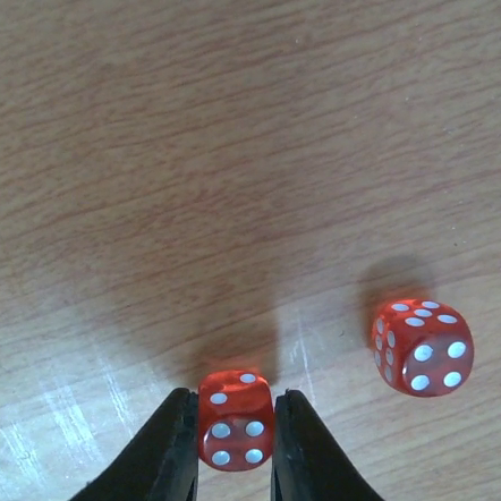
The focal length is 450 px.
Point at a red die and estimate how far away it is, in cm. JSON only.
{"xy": [236, 399], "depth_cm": 9.1}
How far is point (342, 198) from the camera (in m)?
0.093
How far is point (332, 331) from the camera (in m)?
0.102
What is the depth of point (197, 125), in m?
0.086
